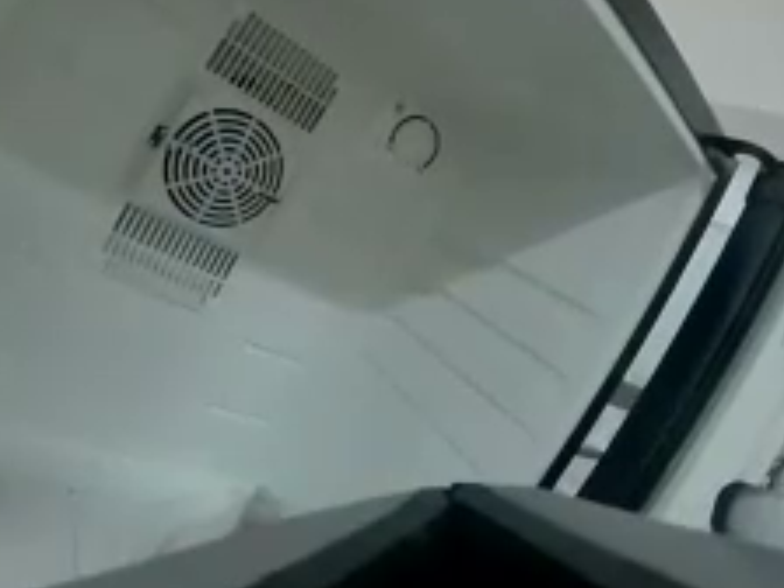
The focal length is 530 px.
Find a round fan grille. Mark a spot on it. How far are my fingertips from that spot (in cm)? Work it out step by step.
Where the fingertips would meet: at (465, 482), depth ≈ 11.0 cm
Round fan grille: at (222, 162), depth ≈ 35.7 cm
Ahead = object depth − fingertip depth = 35.7 − 11.0 = 24.7 cm
Right of the fingertips ≈ -15.5 cm
Down from the fingertips ≈ -10.8 cm
Distance = √(ahead² + right² + down²) = √(24.7² + (-15.5)² + (-10.8)²) = 31.1 cm
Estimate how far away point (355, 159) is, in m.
0.413
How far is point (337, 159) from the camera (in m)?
0.405
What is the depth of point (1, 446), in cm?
30.8
